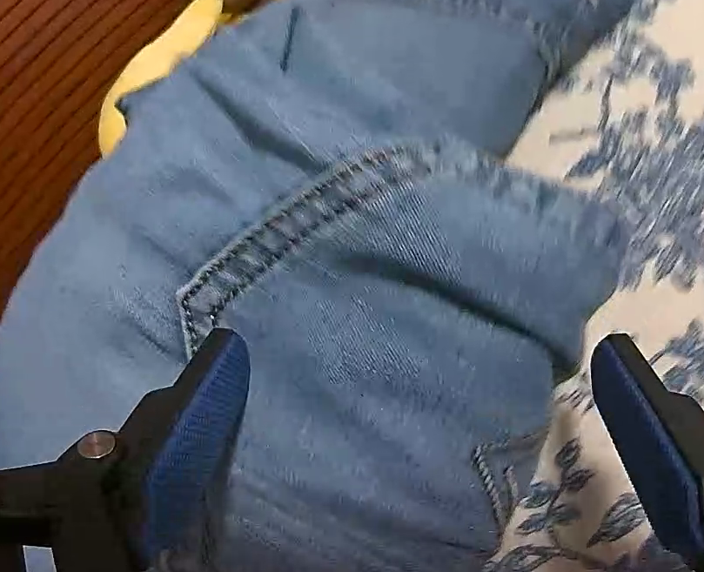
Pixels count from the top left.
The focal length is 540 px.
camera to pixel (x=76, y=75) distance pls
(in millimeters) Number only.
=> 629
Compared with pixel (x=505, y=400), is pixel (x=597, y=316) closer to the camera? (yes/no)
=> no
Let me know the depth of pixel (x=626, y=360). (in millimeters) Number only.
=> 95
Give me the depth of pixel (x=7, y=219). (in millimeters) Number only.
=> 649
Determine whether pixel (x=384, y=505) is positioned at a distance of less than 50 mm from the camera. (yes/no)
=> no
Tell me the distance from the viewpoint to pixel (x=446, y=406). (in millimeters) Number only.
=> 113
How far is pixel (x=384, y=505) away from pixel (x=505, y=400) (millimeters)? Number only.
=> 35
